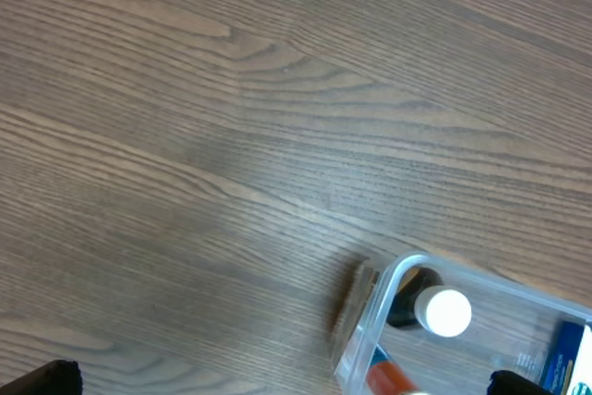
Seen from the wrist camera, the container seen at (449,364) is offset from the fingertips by 15cm to the right.
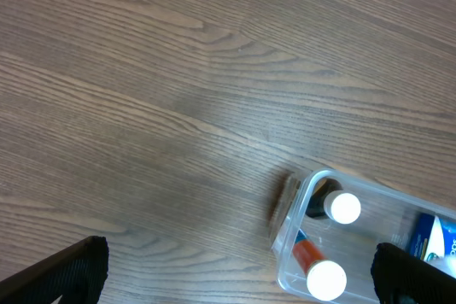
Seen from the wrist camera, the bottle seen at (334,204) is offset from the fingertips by 9cm to the right.
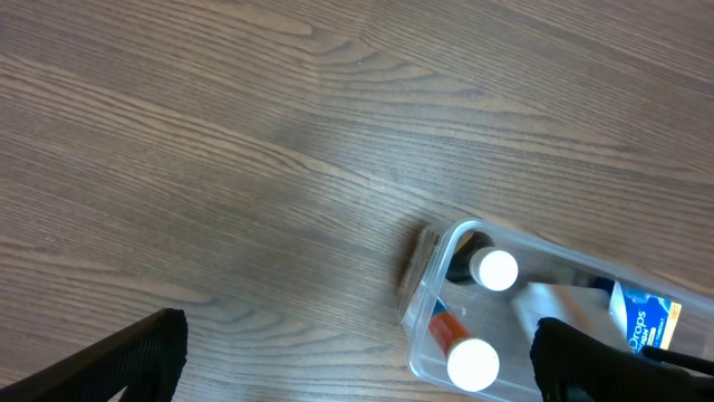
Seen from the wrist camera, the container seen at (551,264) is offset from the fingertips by 21cm to the right.
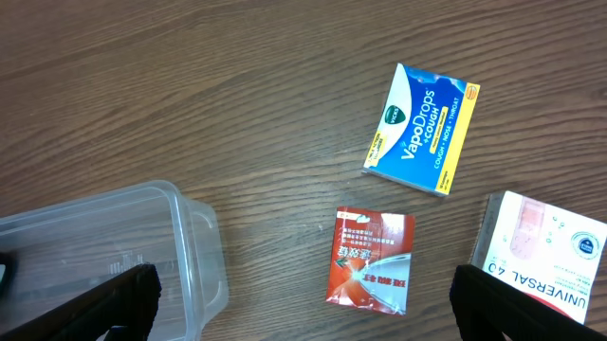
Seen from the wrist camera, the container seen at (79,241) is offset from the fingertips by 25cm to the left.
